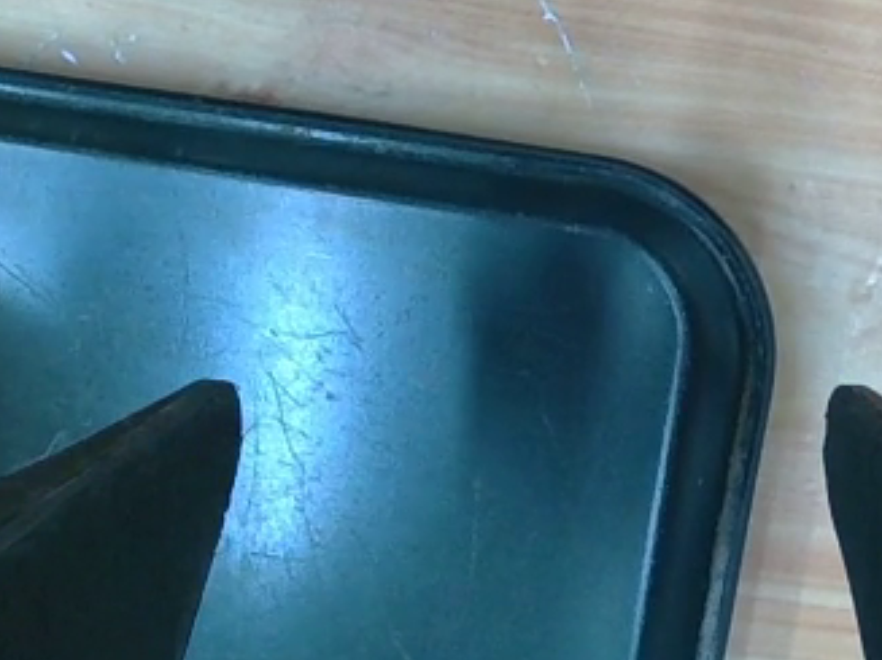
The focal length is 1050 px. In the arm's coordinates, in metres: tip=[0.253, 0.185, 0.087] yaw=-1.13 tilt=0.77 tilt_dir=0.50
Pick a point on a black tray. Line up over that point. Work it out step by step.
Black tray: at (492, 351)
Where the gripper would land: (559, 335)
Error right in the image ≈ -0.014 m
Error up in the image ≈ -0.004 m
Image right, in the arm's axes = (cos(yaw), sin(yaw)) = (cos(-1.13), sin(-1.13)) = (0.427, -0.904)
Image up, in the arm's axes = (-sin(yaw), cos(yaw)) = (0.904, 0.427)
Move = error right × image right + error up × image up = -0.014 × (0.427, -0.904) + (-0.004) × (0.904, 0.427) = (-0.010, 0.011) m
Goal = tip + move = (0.253, 0.185) + (-0.010, 0.011) = (0.243, 0.196) m
Distance to move = √((-0.010)² + 0.011²) = 0.015 m
Lined up already (within 0.02 m)? 0.015 < 0.02, so yes
